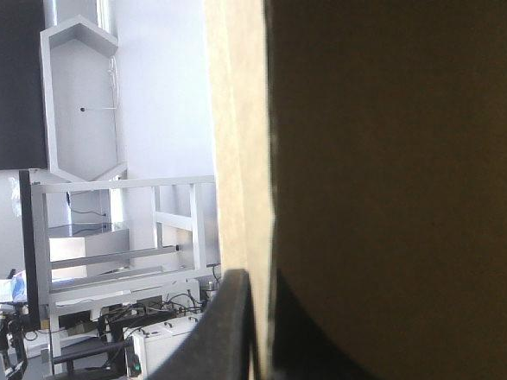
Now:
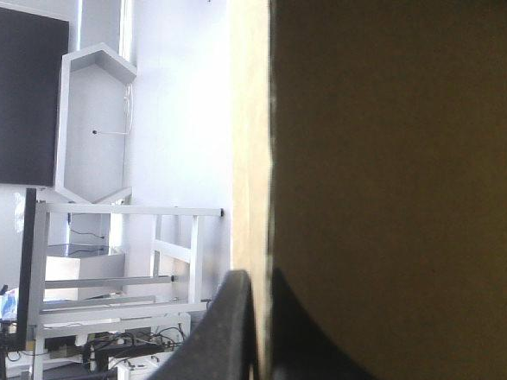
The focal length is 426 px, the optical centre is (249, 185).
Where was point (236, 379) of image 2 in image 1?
on the gripper
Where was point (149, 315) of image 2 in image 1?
[159, 284]
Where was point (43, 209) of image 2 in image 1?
[39, 191]
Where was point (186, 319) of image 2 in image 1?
[195, 285]
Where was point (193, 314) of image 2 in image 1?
[201, 279]
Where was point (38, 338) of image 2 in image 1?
[52, 317]
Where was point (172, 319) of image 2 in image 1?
[181, 286]
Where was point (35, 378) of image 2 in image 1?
[54, 354]
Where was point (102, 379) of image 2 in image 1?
[119, 349]
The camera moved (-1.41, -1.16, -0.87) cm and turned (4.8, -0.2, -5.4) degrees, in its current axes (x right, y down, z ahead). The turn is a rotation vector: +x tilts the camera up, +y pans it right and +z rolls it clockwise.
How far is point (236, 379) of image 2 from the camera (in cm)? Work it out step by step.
In image 1: it moves with the camera, so can't triangulate
Estimated depth ≈ 6.8 cm
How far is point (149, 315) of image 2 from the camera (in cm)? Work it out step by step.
In image 1: (159, 284)
Lens distortion: small
With the camera's turn undone = (159, 284) rotated by (-4.8, 0.2, 5.4) degrees = (148, 313)
Parallax in y = 313 - 315 = -2 px, too small to triangulate
Estimated depth ≈ 293.3 cm
